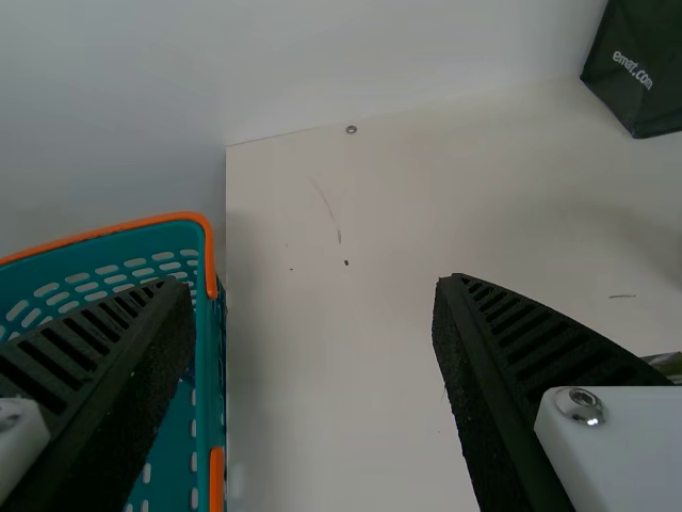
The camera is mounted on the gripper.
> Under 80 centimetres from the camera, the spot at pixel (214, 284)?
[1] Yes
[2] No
1
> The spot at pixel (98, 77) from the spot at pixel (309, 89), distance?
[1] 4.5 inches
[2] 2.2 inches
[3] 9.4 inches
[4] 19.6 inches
3
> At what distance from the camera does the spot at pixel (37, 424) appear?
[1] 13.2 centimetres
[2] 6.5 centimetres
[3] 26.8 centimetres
2
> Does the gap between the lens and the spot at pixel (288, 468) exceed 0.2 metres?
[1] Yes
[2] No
1
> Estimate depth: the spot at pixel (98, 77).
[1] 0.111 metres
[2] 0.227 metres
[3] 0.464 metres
3
